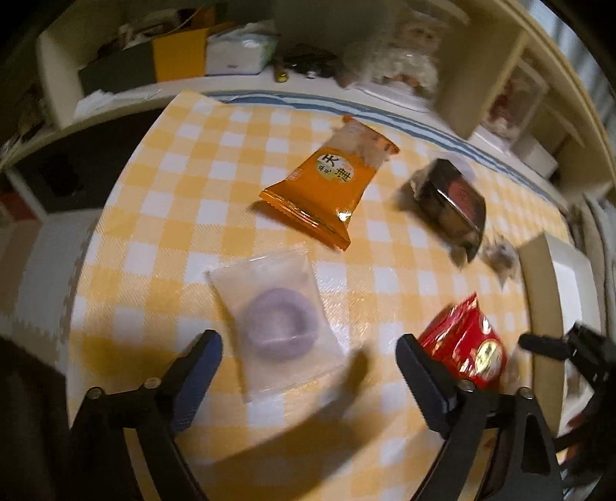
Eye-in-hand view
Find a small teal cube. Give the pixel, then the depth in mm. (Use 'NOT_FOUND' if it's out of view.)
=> NOT_FOUND
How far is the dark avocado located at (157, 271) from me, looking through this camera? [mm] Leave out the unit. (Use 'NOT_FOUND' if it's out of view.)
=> NOT_FOUND
